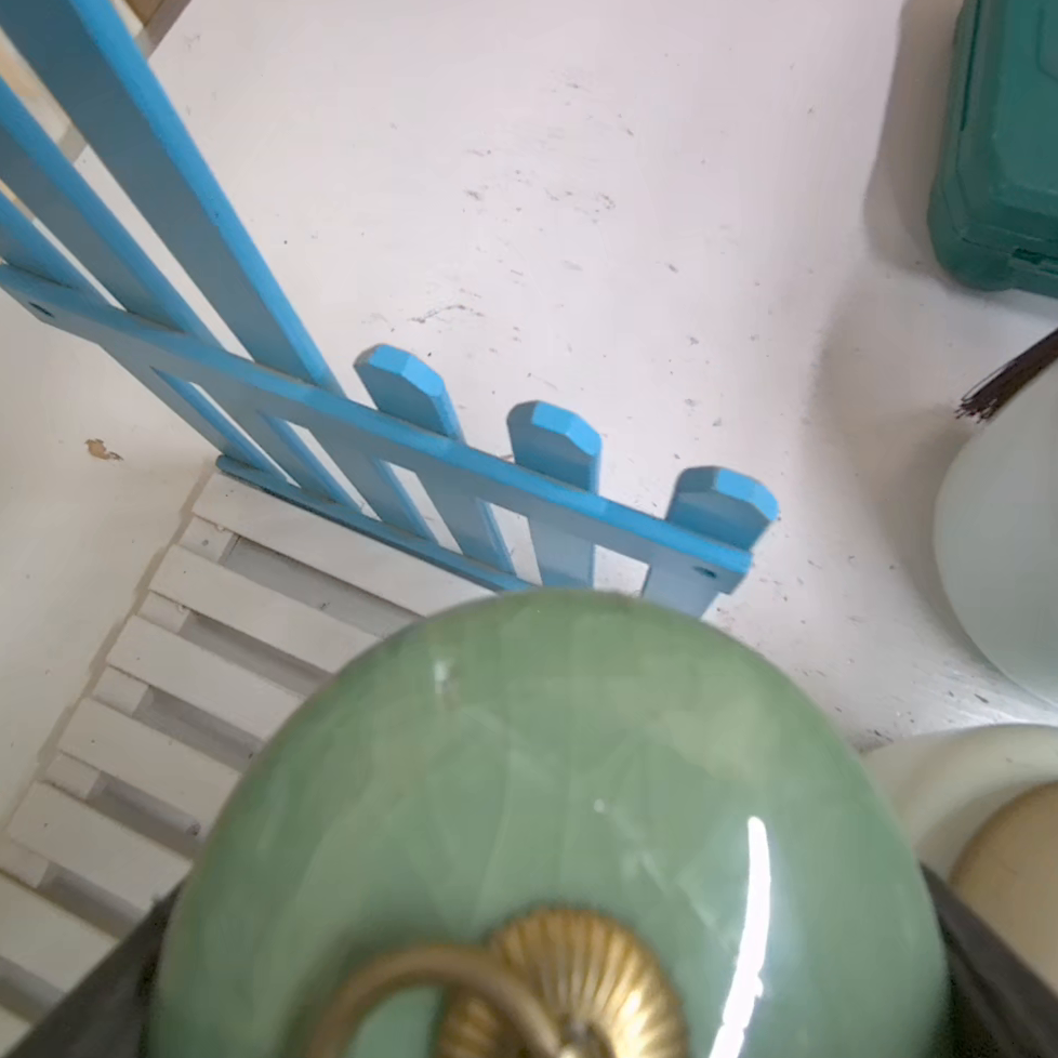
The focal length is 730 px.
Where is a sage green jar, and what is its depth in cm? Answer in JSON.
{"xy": [560, 749], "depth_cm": 6.7}
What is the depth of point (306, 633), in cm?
28.8
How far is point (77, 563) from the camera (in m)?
0.316
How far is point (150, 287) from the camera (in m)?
0.175
